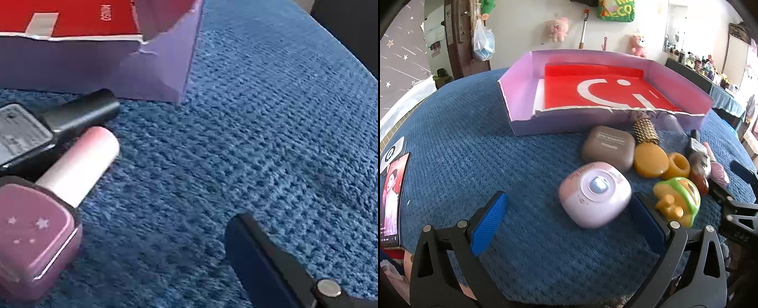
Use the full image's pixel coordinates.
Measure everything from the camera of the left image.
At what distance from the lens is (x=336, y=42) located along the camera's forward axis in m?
0.381

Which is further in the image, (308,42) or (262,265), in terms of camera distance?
(308,42)

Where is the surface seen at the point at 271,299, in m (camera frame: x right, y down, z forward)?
(0.025, 0.039, 0.086)

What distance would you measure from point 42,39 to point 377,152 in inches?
8.70

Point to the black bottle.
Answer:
(33, 134)

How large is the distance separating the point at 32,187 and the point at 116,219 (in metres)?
0.036

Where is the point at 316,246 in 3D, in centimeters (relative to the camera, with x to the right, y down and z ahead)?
(5.9, 4.1, 14.2)

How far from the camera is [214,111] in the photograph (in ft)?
0.644

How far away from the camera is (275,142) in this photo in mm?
188

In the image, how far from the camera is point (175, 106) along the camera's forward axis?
18.9 cm

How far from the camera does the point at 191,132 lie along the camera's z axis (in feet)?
0.579

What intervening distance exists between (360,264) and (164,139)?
116 millimetres

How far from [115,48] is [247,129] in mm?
86

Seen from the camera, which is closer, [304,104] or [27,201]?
[27,201]

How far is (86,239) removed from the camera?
0.116m

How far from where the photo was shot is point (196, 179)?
0.503 ft

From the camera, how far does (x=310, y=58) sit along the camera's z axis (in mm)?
306

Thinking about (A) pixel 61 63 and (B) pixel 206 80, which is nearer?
(A) pixel 61 63
